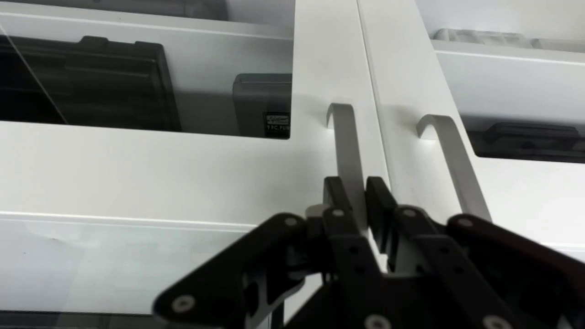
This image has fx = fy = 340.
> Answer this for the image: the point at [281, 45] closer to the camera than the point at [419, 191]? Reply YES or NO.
NO
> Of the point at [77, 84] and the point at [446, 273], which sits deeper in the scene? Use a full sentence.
Comparing how far the point at [77, 84] and the point at [446, 273] are from the camera, the farther is the point at [77, 84].
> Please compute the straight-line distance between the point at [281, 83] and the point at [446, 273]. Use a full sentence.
The actual distance between the point at [281, 83] and the point at [446, 273] is close to 14.2 inches.
